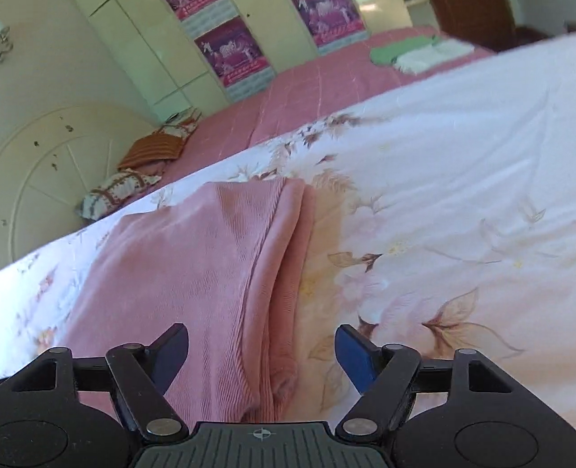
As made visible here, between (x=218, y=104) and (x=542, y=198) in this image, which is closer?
(x=542, y=198)

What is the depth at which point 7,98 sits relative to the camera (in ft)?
3.864

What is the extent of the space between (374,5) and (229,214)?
7.655 feet

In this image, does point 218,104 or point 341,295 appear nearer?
point 341,295

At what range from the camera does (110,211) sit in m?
1.345

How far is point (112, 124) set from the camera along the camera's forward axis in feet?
6.181

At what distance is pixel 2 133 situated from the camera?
3.728 ft

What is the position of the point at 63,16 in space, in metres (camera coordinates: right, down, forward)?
(-1.554, -1.604, 1.612)

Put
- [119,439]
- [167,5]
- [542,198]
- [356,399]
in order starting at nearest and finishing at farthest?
[119,439], [356,399], [542,198], [167,5]

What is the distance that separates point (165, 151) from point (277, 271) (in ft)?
5.482

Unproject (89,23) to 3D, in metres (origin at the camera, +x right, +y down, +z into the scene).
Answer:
(-1.473, -1.652, 1.855)

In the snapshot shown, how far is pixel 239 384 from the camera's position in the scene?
16.3cm

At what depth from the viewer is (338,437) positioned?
5.6cm

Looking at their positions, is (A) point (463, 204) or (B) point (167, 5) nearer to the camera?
(A) point (463, 204)

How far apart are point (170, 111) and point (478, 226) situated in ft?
8.727

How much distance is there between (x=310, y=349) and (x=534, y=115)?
278 mm

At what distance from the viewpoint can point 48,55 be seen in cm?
147.0

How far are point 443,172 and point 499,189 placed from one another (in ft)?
0.165

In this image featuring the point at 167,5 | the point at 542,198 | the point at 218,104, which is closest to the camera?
the point at 542,198

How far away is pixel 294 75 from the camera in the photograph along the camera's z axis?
1611 millimetres

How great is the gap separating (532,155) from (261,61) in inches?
92.27

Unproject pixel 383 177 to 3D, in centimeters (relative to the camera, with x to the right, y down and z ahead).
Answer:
(8.0, -4.7, 27.1)

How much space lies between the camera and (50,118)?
1406 mm
